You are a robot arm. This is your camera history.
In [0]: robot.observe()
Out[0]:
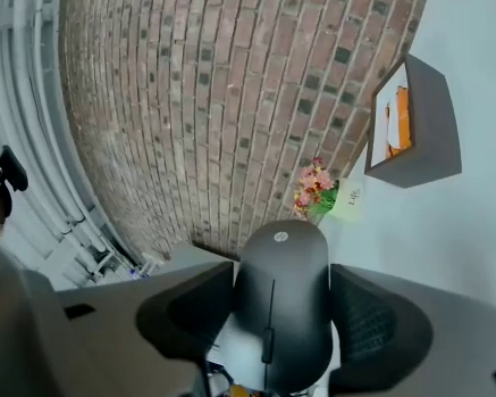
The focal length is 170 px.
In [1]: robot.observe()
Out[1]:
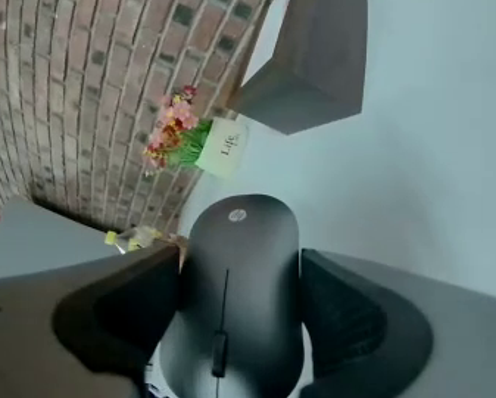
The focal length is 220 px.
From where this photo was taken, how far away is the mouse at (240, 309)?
I'd estimate 8.2 cm.
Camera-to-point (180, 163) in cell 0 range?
Estimated at 79.7 cm.
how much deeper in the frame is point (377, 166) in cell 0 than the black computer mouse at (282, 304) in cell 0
Roughly 14.0 cm farther from the camera.
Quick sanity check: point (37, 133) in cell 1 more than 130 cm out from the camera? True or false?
false
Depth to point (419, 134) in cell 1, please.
That's 12.8 cm.
